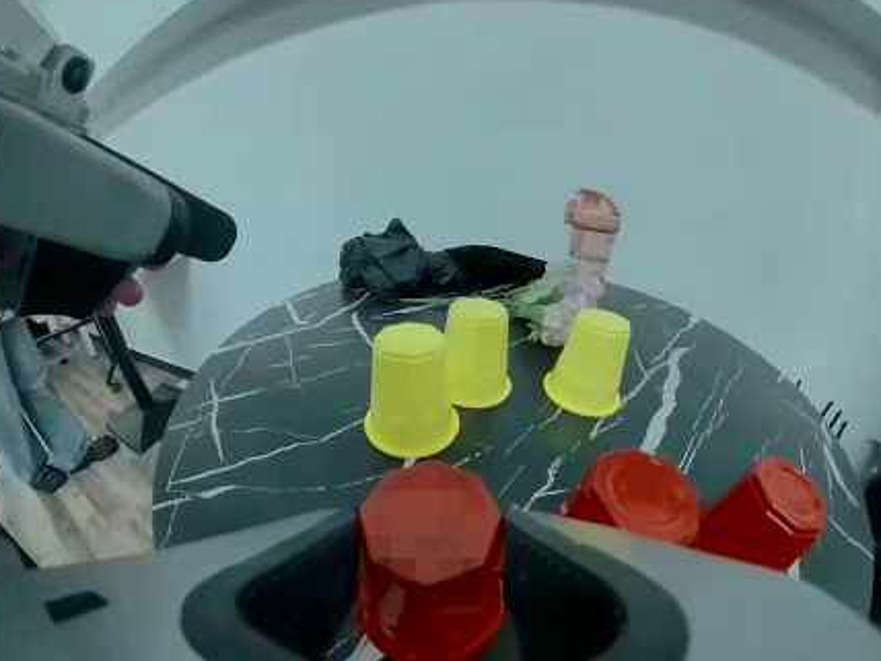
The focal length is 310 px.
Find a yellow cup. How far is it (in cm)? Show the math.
Location: (412, 419)
Endpoints: (371, 390), (447, 390)
Size in the image = 447 - 371 = 76 px
Physical size ~ 5.1 cm
Distance = focal length * physical size / size in the image = 310 * 5.1 / 76 = 20.8 cm
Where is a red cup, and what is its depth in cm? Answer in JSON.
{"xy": [635, 493], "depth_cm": 10.0}
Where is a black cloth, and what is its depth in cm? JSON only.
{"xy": [388, 262], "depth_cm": 45.8}
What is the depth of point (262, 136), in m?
0.704
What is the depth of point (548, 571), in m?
0.077
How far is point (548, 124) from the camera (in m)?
0.526
